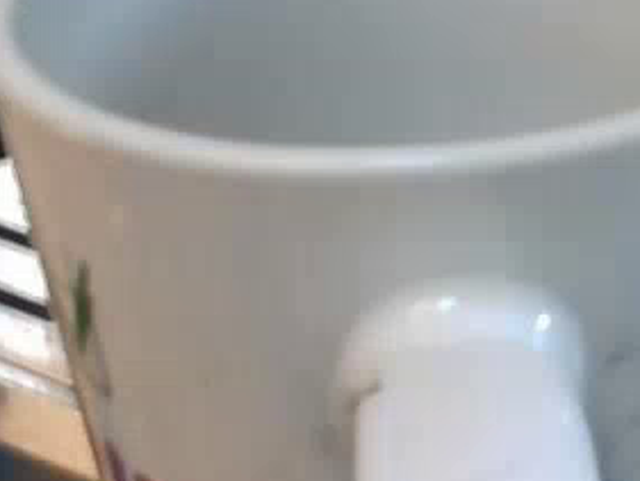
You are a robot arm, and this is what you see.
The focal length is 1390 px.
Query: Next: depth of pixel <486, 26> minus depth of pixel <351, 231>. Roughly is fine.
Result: 62 mm behind.
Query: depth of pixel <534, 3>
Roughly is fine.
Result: The depth is 164 mm.
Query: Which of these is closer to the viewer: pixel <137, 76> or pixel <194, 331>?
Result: Should be pixel <194, 331>.
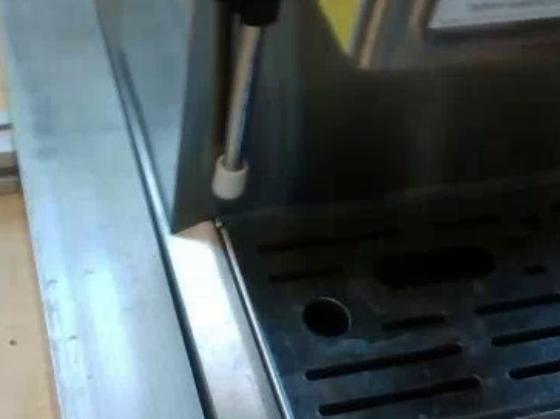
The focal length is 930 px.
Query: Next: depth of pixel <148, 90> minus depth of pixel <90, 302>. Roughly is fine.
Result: 63 mm behind.
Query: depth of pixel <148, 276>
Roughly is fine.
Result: The depth is 371 mm.
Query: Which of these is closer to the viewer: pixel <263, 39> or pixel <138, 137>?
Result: Should be pixel <263, 39>.
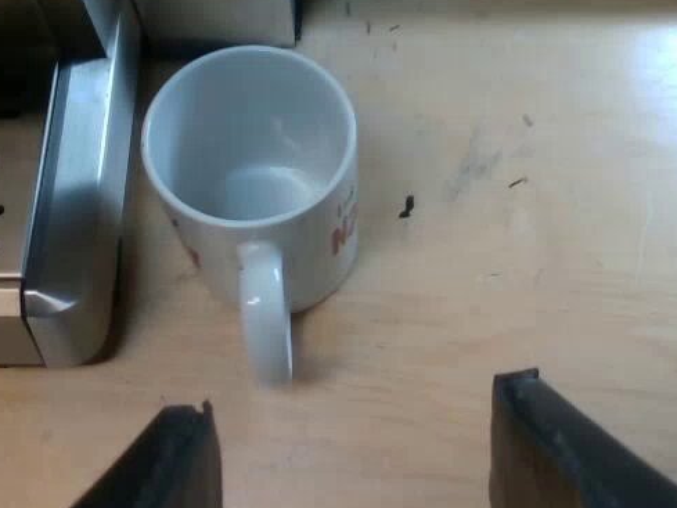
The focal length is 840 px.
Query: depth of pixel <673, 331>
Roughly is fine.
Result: The depth is 384 mm.
